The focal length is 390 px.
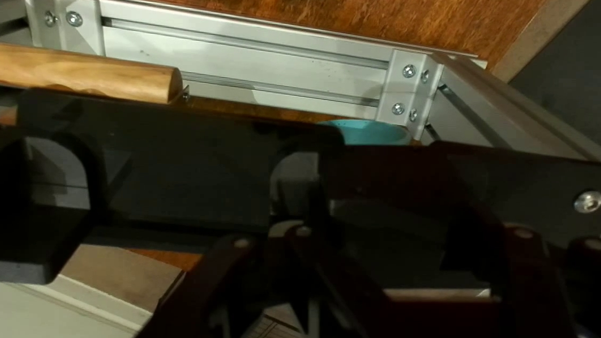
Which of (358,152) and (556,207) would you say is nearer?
(358,152)

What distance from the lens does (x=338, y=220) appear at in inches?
5.52

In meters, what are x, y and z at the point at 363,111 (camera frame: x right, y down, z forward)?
(0.067, -0.060, 0.412)

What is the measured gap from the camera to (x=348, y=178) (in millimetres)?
147

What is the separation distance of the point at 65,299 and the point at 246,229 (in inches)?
65.30

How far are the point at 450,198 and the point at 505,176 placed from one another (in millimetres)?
62

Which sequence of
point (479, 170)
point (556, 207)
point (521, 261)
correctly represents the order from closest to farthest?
point (521, 261) → point (479, 170) → point (556, 207)

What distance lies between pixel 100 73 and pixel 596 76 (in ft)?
4.92

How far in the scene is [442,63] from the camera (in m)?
0.35

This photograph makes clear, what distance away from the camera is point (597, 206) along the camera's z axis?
0.20 meters

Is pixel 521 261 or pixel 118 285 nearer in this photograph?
pixel 521 261

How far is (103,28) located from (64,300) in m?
1.50

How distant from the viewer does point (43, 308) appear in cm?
144.6

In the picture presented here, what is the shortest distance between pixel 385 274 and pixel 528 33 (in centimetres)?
130.9

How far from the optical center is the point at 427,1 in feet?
1.29

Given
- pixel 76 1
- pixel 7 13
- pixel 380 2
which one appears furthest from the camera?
pixel 380 2

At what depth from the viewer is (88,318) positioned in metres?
1.53

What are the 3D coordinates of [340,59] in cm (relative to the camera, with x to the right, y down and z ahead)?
(3.9, -10.8, 38.4)

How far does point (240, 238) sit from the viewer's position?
0.12m

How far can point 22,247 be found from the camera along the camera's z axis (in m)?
0.15

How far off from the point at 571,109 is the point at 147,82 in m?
1.48

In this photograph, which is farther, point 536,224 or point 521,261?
point 536,224

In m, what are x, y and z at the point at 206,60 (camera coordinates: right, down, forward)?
(-0.090, -0.105, 0.381)
